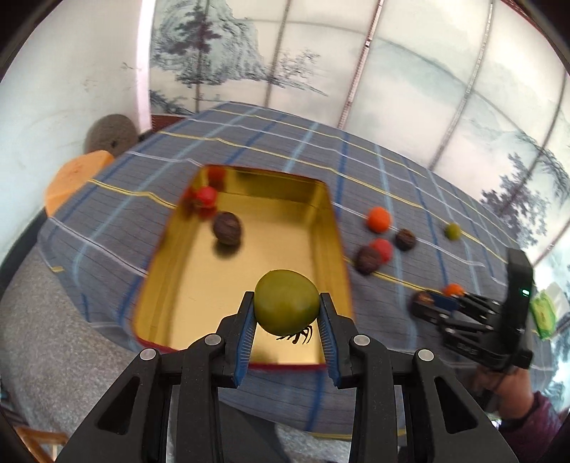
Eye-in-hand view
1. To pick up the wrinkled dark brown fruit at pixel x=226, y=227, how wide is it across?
33 mm
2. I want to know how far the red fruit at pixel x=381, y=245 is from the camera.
268 mm
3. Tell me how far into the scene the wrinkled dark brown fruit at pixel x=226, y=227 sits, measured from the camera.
237 mm
